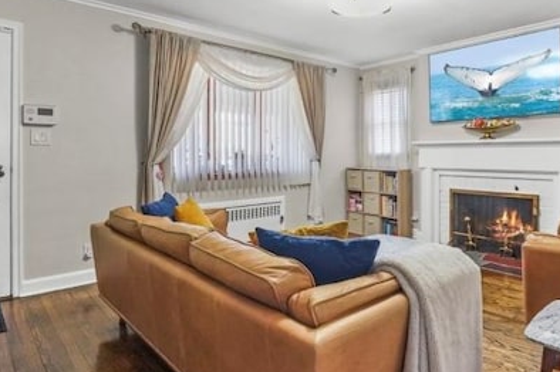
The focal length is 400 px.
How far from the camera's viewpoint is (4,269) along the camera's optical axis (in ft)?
11.6

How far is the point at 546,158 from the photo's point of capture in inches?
138

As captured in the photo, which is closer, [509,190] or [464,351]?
[464,351]

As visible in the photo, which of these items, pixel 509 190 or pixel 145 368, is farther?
pixel 509 190

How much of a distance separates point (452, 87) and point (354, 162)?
1794 mm

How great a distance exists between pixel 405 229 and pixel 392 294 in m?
3.73

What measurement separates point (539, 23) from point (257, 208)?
3505mm

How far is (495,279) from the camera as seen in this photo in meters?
3.42

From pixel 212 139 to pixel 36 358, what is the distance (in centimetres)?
241

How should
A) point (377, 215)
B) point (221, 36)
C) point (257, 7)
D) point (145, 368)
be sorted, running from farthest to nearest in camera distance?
1. point (377, 215)
2. point (221, 36)
3. point (257, 7)
4. point (145, 368)

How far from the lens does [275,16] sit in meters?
3.75

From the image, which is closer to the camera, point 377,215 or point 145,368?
point 145,368

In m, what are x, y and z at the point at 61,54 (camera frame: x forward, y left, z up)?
(3.60, 1.73, 1.08)

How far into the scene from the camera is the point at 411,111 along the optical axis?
4.96 m

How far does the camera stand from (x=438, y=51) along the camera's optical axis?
4.46 metres

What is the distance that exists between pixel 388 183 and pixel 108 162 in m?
3.14

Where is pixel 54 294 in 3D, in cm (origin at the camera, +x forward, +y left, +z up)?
(359, 173, -85)

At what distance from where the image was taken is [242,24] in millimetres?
4060

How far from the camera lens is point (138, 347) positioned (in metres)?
2.57

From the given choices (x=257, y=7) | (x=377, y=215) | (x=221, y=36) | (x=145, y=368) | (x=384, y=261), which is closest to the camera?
(x=384, y=261)

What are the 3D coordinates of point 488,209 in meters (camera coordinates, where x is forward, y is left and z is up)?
(4.11, -2.29, -0.26)

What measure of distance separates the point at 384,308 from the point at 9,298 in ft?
10.7

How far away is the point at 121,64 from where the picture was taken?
3858 millimetres
